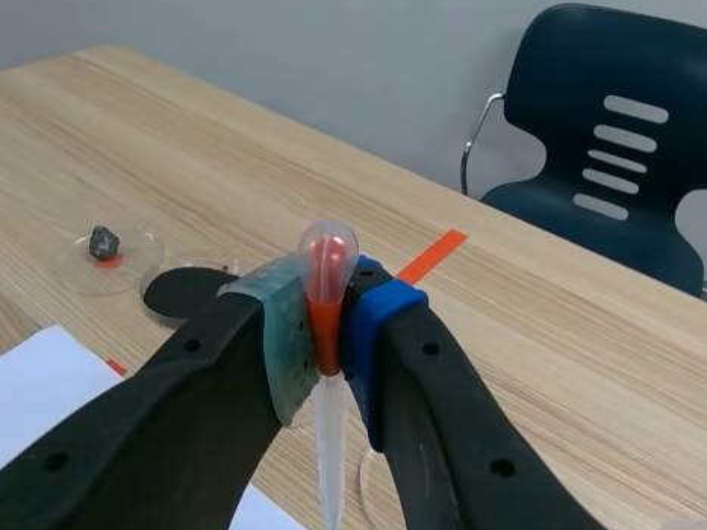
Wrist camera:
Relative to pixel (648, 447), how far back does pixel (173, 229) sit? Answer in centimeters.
Pixel (173, 229) is 16.4cm farther back.
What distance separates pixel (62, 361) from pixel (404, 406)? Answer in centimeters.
42.6cm
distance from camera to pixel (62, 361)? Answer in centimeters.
Close to 44.5cm.
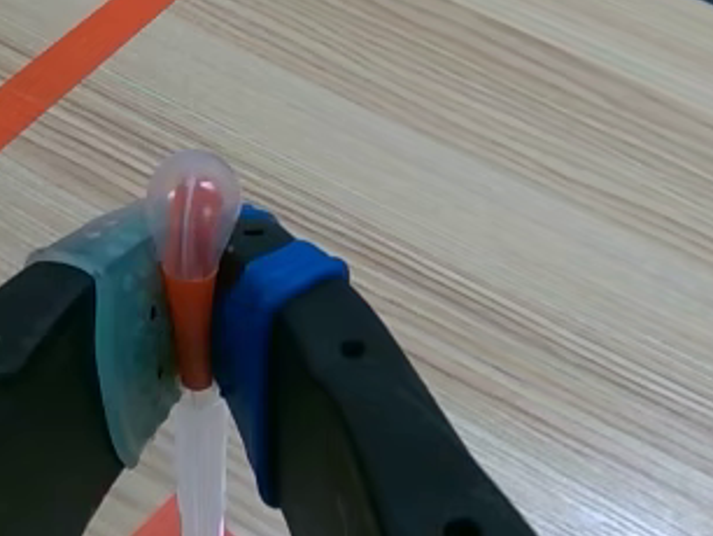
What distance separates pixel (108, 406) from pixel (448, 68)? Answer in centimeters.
26.3cm
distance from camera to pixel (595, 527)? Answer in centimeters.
Close to 24.8cm.
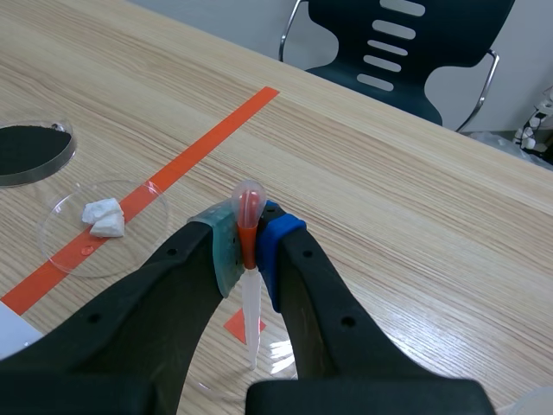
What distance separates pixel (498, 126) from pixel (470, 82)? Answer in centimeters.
37.6cm
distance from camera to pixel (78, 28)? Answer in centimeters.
Close to 43.3cm.
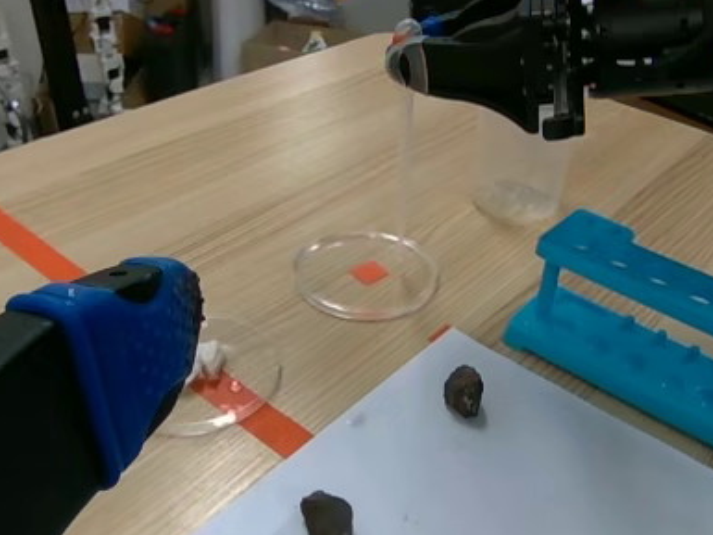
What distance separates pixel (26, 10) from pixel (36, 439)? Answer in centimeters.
196.2cm
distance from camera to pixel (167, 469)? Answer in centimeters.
Close to 34.3cm.
